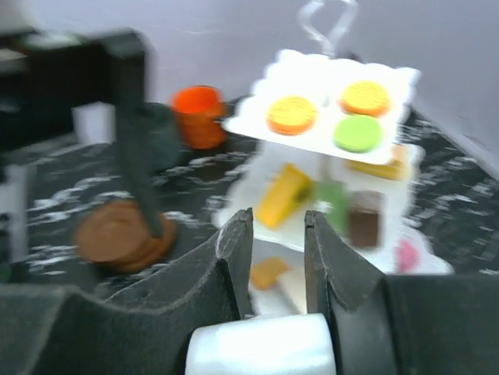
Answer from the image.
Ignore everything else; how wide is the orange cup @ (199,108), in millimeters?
To grasp the orange cup @ (199,108), the gripper must open about 86 millimeters.
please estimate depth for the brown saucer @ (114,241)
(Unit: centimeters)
In this image, the depth of the brown saucer @ (114,241) is roughly 56.3 centimeters.
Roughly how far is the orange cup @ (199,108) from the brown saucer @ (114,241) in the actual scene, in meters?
From the orange cup @ (199,108) to the brown saucer @ (114,241) it is 0.290 meters.
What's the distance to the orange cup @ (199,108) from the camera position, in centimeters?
Relative to the camera, the orange cup @ (199,108) sits at a depth of 74.3 centimeters.
